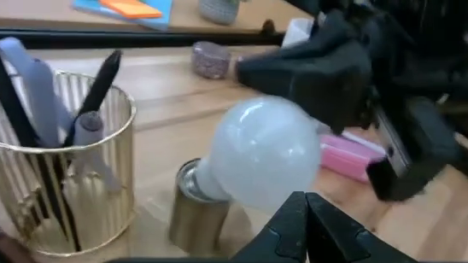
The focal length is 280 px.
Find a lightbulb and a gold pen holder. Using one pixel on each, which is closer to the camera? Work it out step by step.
Lightbulb: pixel (258, 166), depth ≈ 13.8 cm
Gold pen holder: pixel (68, 225), depth ≈ 17.5 cm
Depths: 13.8 < 17.5
Answer: lightbulb
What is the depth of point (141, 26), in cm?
49.1
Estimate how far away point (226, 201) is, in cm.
18.2
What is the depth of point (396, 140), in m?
0.156
